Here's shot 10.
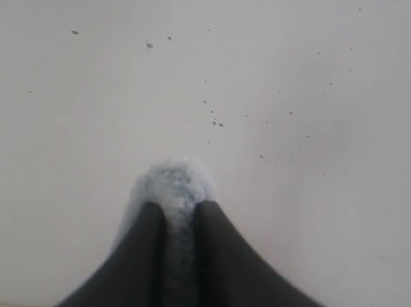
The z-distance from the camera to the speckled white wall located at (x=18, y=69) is 60.1 cm.
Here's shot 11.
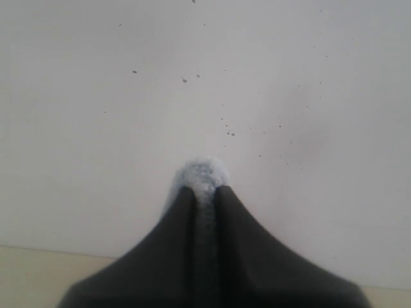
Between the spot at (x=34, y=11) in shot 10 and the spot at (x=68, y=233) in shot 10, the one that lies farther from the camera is the spot at (x=68, y=233) in shot 10.
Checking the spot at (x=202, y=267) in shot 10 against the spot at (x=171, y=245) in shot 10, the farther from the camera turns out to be the spot at (x=171, y=245) in shot 10.
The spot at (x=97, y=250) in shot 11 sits 71.6 cm from the camera.
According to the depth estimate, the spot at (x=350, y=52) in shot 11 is 59.1 cm from the camera.
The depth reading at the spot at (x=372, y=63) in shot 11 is 59.7 cm.
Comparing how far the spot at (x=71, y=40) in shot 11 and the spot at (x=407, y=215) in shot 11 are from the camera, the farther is the spot at (x=407, y=215) in shot 11.
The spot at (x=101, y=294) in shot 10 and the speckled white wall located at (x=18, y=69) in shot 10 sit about 58.9 cm from each other.
